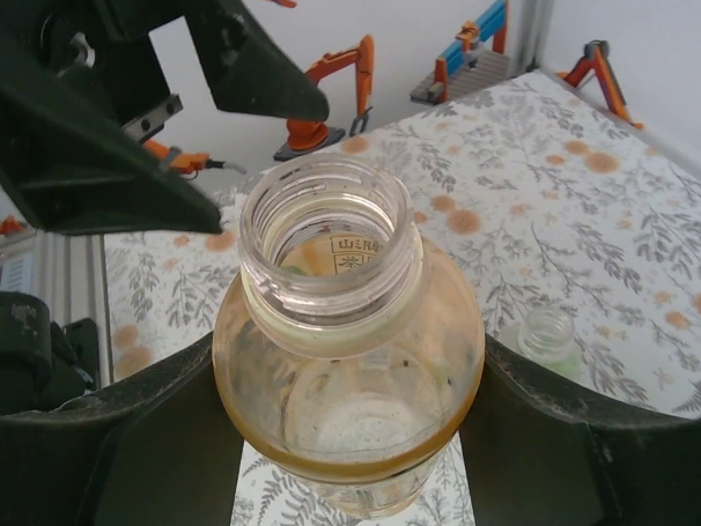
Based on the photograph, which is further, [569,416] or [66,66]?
[66,66]

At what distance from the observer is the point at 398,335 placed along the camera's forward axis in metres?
0.097

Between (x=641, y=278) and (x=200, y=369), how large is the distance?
0.497 meters

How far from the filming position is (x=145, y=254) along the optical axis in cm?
59.0

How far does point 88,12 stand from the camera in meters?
0.198

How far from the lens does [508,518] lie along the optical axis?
0.088 m

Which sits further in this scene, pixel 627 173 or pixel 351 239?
pixel 627 173

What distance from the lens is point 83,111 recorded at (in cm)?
16.3

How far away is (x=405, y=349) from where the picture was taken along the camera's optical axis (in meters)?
0.097

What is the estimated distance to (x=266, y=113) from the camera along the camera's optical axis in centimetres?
25.5

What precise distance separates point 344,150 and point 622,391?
0.462 meters

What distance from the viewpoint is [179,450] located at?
0.083 meters

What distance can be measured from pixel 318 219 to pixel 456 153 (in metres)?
0.565

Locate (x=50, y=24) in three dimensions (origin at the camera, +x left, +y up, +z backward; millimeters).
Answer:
(123, 97, -187)

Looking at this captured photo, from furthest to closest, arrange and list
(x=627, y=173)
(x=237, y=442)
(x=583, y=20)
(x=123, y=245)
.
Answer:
1. (x=583, y=20)
2. (x=123, y=245)
3. (x=627, y=173)
4. (x=237, y=442)

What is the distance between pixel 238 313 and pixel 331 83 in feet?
2.115

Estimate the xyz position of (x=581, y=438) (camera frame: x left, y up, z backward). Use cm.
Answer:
(-3.1, -2.3, -5.9)
